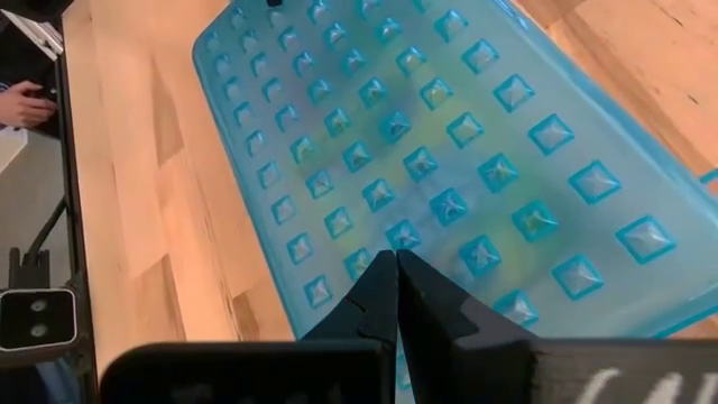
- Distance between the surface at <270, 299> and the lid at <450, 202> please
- The distance is about 11.8cm.
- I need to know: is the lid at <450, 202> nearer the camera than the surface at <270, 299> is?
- yes
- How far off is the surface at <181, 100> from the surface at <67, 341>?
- ~18.9cm
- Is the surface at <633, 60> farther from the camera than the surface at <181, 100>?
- no
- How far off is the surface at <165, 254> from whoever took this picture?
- Maybe 24.1cm.
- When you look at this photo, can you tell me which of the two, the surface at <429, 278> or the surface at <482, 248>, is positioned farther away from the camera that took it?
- It would be the surface at <482, 248>.
